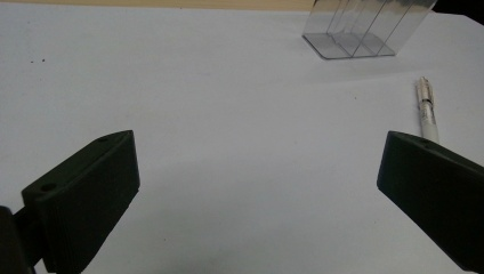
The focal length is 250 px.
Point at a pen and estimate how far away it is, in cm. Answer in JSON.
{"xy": [427, 112], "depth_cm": 25.2}
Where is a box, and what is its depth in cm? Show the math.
Location: (365, 29)
Opposite edges: (304, 29), (414, 29)
Span in pixels = 414 - 304 = 110 px
True span ~ 14.1 cm
Distance = focal length * true span / span in pixels = 250 * 14.1 / 110 = 32.0 cm
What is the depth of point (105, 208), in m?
0.072
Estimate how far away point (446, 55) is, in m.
0.374
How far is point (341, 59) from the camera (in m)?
0.305
